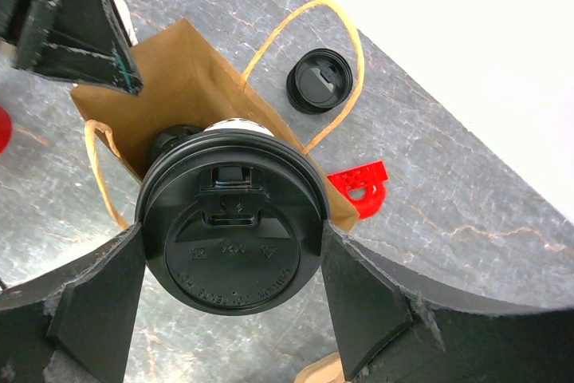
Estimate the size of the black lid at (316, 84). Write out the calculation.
True size ≈ 10.4 cm
Endpoints: (294, 107), (343, 58)
Size in the image = √((343 - 294)² + (107 - 58)²) = 69 px
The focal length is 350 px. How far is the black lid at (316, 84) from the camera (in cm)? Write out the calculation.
Distance from the camera = focal length · true size / size in the image = 350 · 10.4 / 69 = 52.8 cm
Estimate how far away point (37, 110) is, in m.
0.54
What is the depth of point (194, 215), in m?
0.14
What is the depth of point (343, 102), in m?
0.53
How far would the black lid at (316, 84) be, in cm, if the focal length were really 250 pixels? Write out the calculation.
Distance from the camera = focal length · true size / size in the image = 250 · 10.4 / 69 = 37.7 cm
